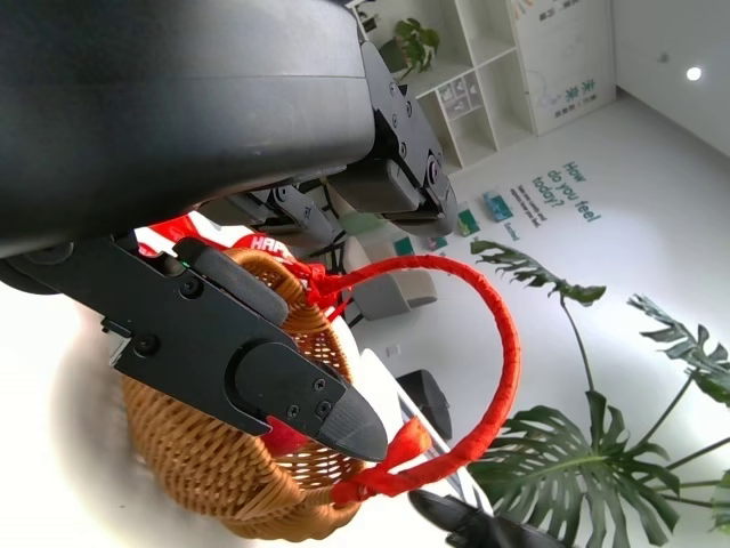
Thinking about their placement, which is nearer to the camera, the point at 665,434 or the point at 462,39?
the point at 665,434

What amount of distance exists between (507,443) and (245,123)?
165.8 centimetres

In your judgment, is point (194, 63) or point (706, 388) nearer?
point (194, 63)

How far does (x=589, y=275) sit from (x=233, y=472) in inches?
122.44

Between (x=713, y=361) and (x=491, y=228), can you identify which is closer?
(x=713, y=361)

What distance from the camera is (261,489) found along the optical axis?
0.219m

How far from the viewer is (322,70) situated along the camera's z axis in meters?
0.078

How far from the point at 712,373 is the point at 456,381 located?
1.464m

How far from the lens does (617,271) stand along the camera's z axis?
2.874 meters

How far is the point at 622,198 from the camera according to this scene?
317.5 cm

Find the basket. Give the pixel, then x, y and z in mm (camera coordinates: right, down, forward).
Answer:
(195, 458), at (-85, 89, 217)

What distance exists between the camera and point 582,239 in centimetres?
312.7

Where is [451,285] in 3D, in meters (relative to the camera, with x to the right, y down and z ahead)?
(0.599, 0.090, 3.403)

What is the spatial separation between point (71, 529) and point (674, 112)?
403.7cm

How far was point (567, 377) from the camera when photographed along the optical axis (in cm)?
263.7

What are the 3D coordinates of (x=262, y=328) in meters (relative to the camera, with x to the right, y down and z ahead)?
(-0.026, 0.013, 0.107)

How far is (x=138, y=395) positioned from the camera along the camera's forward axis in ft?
0.765

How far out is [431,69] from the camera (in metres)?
3.804
